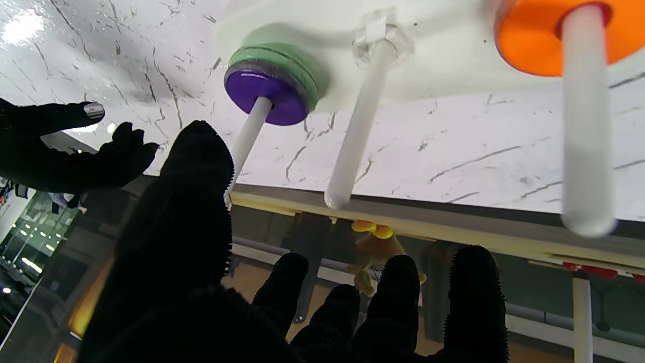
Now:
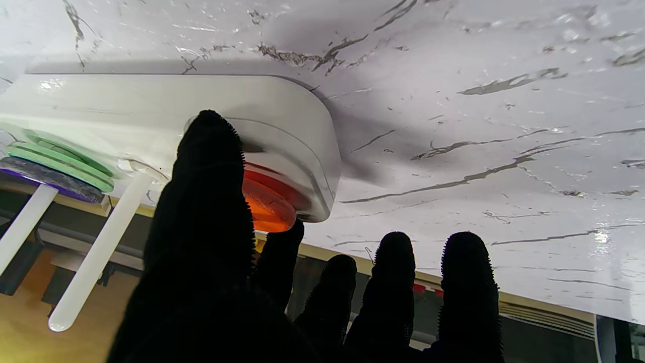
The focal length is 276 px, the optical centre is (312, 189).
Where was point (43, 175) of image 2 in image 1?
[274, 70]
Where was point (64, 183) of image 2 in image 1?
[291, 80]
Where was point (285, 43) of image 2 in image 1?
out of view
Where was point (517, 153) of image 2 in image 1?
out of view
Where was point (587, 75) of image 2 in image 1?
out of view
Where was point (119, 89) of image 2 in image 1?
out of view
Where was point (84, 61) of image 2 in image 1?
out of view
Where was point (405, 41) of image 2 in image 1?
out of view
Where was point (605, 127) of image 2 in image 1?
out of view
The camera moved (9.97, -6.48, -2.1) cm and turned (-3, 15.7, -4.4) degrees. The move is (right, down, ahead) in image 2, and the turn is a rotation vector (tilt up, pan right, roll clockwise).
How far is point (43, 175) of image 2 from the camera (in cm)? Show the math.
In image 1: (274, 70)
Lens distortion: small
Without the rotation = (274, 70) rotated by (3, -15.7, 4.4) degrees = (201, 36)
Disparity in x = 201 - 43 = 158 px
Pixels from centre = 201 - 312 = -111 px
Depth = (focal length * move right - pixels from centre * move ahead) / disparity = (276 * 9.97 - (-111) * (-2.1)) / 158 = (2751.72 - 233.1) / 158 = 2518.62 / 158 = 15.9 cm
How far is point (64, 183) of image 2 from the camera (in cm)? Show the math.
In image 1: (291, 80)
Lens distortion: small
Without the rotation = (291, 80) rotated by (3, -15.7, 4.4) degrees = (220, 51)
Disparity in x = 220 - 64 = 156 px
Pixels from centre = 220 - 312 = -92 px
Depth = (focal length * move right - pixels from centre * move ahead) / disparity = (276 * 9.97 - (-92) * (-2.1)) / 156 = (2751.72 - 193.2) / 156 = 2558.52 / 156 = 16.4 cm
